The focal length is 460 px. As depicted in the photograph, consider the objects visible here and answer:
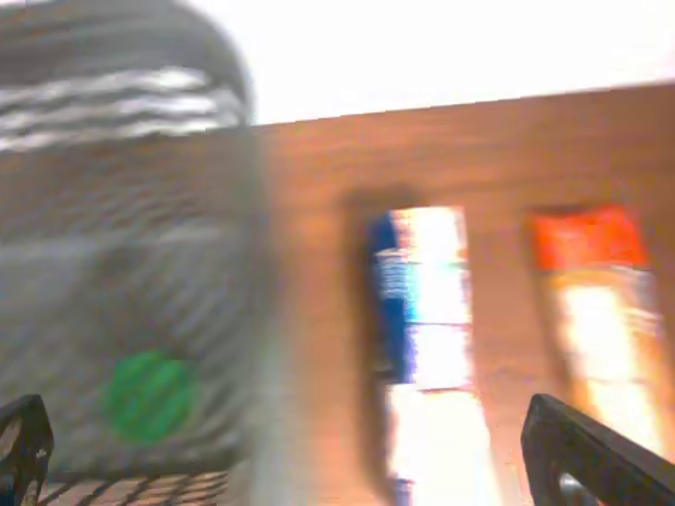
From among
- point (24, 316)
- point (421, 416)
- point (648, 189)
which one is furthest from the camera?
point (648, 189)

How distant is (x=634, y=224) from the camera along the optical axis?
0.490 meters

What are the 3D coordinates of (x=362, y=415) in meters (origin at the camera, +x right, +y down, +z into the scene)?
(0.022, 0.152, 0.433)

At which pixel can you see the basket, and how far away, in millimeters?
[56, 281], 424 millimeters

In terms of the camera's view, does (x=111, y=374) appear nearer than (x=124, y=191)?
Yes

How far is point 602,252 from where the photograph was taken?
45.0cm

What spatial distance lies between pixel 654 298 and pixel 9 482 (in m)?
0.535

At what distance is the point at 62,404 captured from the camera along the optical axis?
1.302ft

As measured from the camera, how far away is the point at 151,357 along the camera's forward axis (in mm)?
410

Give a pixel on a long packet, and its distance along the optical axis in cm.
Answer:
(599, 338), 42.4 cm

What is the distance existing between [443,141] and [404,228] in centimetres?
14.7

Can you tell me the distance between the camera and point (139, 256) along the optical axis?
0.432m

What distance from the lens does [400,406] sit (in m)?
0.385

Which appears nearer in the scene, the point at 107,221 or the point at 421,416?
the point at 421,416

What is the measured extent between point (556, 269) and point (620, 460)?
0.422 metres

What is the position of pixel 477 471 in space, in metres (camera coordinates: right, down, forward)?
(0.109, 0.172, 0.370)

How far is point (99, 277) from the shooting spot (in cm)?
42.6

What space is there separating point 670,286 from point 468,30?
1.026 ft

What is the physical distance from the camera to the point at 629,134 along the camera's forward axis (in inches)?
20.41
